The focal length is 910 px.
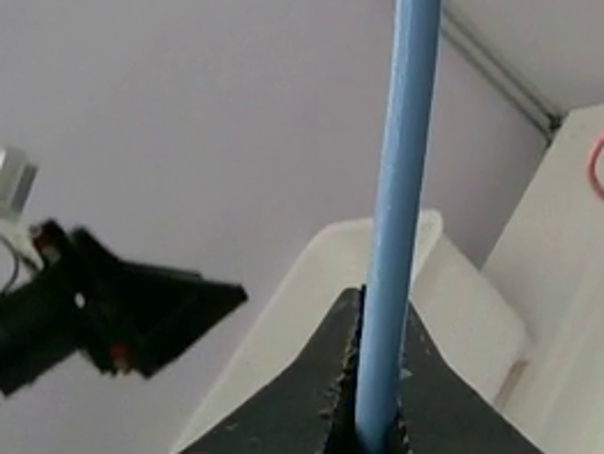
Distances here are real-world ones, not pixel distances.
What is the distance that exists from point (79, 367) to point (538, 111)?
2.123 ft

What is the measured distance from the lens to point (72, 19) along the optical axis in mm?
934

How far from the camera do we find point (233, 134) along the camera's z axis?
1.004 metres

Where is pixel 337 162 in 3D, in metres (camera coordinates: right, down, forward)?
(0.043, -0.076, 1.058)

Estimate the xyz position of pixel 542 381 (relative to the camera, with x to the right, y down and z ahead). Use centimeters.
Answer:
(22.4, 14.3, 82.9)

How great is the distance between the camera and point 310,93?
1046 mm

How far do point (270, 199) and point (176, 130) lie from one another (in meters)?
0.130

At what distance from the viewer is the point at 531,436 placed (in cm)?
79.3

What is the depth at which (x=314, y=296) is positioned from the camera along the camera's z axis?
1.022 metres

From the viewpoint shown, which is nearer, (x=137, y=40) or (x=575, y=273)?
(x=575, y=273)

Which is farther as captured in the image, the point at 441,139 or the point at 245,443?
the point at 441,139

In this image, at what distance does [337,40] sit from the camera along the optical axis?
106.2 cm

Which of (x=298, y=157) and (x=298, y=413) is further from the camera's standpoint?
(x=298, y=157)

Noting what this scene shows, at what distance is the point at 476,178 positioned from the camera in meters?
1.140

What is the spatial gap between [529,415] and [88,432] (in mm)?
430

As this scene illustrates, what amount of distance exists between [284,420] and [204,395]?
908 millimetres

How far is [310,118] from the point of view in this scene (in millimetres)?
1045

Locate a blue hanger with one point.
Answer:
(406,70)
